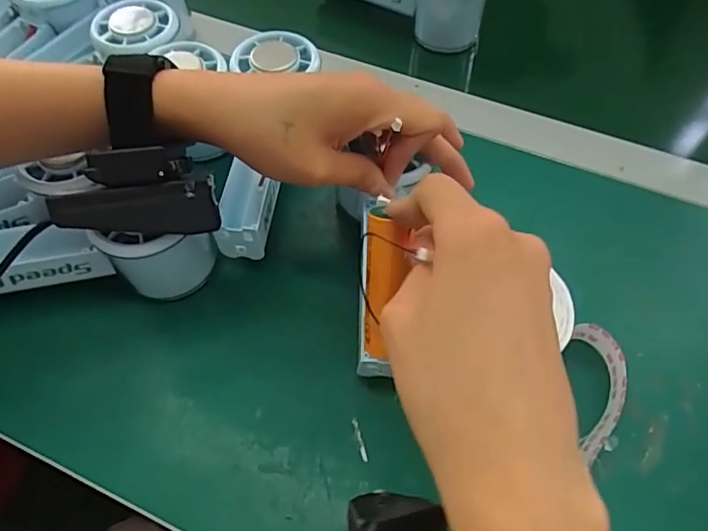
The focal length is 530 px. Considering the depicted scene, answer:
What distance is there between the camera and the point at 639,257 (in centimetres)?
32.3

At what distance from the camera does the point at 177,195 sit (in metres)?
0.242

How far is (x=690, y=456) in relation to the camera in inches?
10.49

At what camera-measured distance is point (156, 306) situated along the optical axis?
1.039ft

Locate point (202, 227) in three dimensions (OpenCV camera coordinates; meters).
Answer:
(-0.072, -0.019, 0.255)

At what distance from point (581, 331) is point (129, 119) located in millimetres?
253

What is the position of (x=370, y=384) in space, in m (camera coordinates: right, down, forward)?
(0.009, 0.064, 0.291)

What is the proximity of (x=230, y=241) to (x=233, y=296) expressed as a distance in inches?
1.56

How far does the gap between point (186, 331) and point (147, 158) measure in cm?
11.7

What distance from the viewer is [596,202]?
0.339m

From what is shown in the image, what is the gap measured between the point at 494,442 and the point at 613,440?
0.513ft

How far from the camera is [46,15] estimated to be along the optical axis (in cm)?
37.5

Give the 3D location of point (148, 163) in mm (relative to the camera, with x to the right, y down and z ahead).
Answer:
(-90, -45, 233)

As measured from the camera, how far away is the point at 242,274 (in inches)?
12.97

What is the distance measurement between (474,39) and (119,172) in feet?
1.055

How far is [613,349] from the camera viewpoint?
0.283 meters

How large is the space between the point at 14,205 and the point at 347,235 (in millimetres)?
189

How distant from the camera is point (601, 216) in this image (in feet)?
1.097
